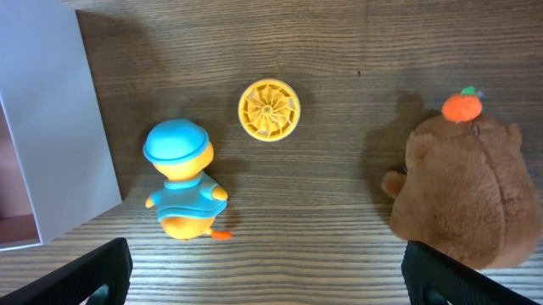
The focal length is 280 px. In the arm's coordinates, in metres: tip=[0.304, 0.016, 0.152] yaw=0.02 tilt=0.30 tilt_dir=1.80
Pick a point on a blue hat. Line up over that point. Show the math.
Blue hat: at (178, 139)
Spot straight below the gripper: (280, 164)
Error right in the picture ≈ -0.080 m
Error up in the picture ≈ 0.028 m
Picture right, in the arm's axes = (cos(yaw), sin(yaw)) = (cos(0.02), sin(0.02)) = (1.000, 0.020)
Picture up, in the arm's axes = (-sin(yaw), cos(yaw)) = (-0.020, 1.000)
Move = error right · picture right + error up · picture up = -0.080 · (1.000, 0.020) + 0.028 · (-0.020, 1.000) = (-0.081, 0.026) m
Target = tip + move = (0.304, 0.016) + (-0.081, 0.026) = (0.223, 0.042) m
Length of the move = √((-0.081)² + 0.026²) = 0.085 m
Lined up before moving (within 0.02 m)? 0.085 ≥ 0.02, so no
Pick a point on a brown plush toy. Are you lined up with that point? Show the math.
Brown plush toy: at (467, 208)
Spot straight below the gripper: (280, 164)
Error right in the picture ≈ 0.121 m
Error up in the picture ≈ -0.011 m
Picture right, in the arm's axes = (cos(yaw), sin(yaw)) = (cos(0.02), sin(0.02)) = (1.000, 0.020)
Picture up, in the arm's axes = (-sin(yaw), cos(yaw)) = (-0.020, 1.000)
Move = error right · picture right + error up · picture up = 0.121 · (1.000, 0.020) + (-0.011) · (-0.020, 1.000) = (0.121, -0.009) m
Target = tip + move = (0.304, 0.016) + (0.121, -0.009) = (0.425, 0.007) m
Length of the move = √(0.121² + (-0.009)²) = 0.121 m
Lined up (within 0.02 m)? 0.121 ≥ 0.02, so no
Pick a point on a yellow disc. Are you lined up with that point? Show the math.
Yellow disc: at (268, 111)
Spot straight below the gripper: (280, 164)
Error right in the picture ≈ -0.010 m
Error up in the picture ≈ 0.049 m
Picture right, in the arm's axes = (cos(yaw), sin(yaw)) = (cos(0.02), sin(0.02)) = (1.000, 0.020)
Picture up, in the arm's axes = (-sin(yaw), cos(yaw)) = (-0.020, 1.000)
Move = error right · picture right + error up · picture up = -0.010 · (1.000, 0.020) + 0.049 · (-0.020, 1.000) = (-0.011, 0.049) m
Target = tip + move = (0.304, 0.016) + (-0.011, 0.049) = (0.293, 0.065) m
Length of the move = √((-0.011)² + 0.049²) = 0.050 m
Lined up (within 0.02 m)? 0.050 ≥ 0.02, so no
